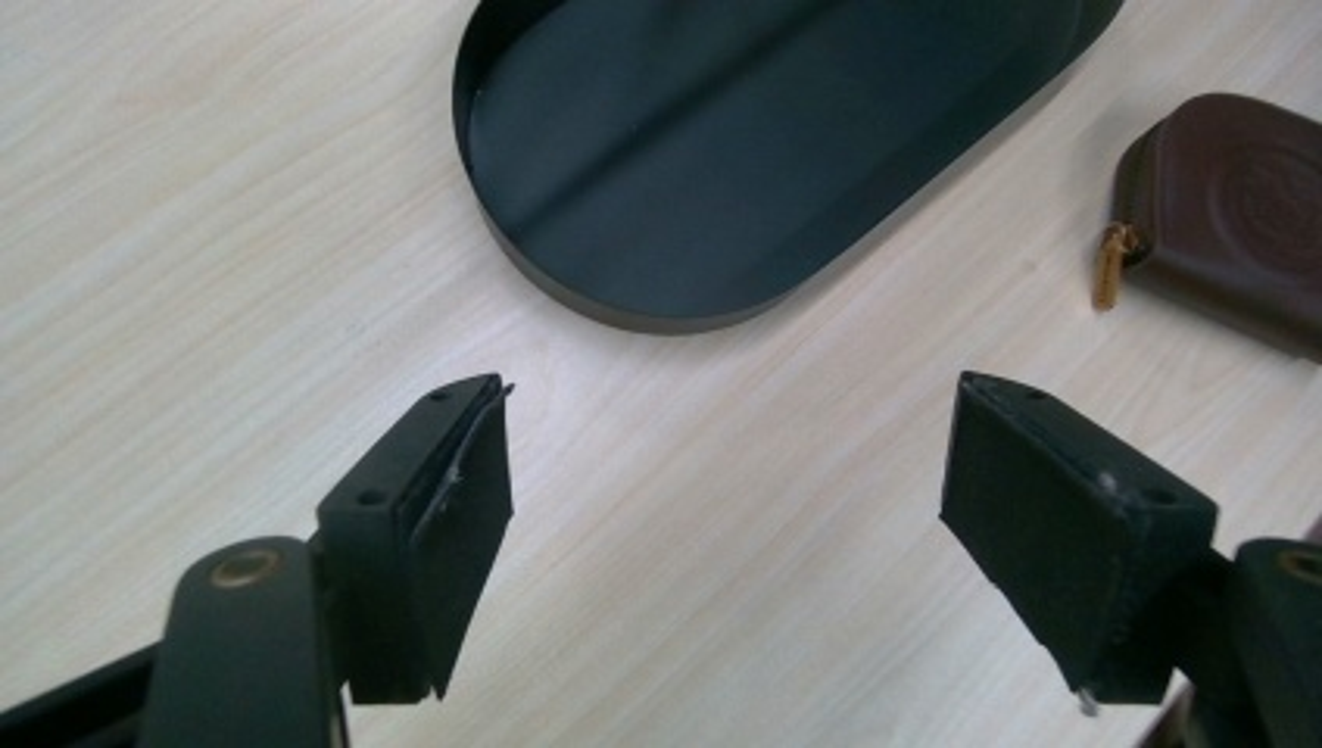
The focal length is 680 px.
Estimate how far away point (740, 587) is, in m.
0.237
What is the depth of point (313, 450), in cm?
22.9
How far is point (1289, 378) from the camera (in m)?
0.275
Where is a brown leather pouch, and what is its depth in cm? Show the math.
Location: (1214, 235)
Edge pixels: (1209, 311), (1254, 101)
Size in the image = sqrt((1254 - 1209)^2 + (311 - 101)^2) = 215 px
Actual size ≈ 8.5 cm
Distance = focal length * actual size / size in the image = 680 * 8.5 / 215 = 26.9 cm
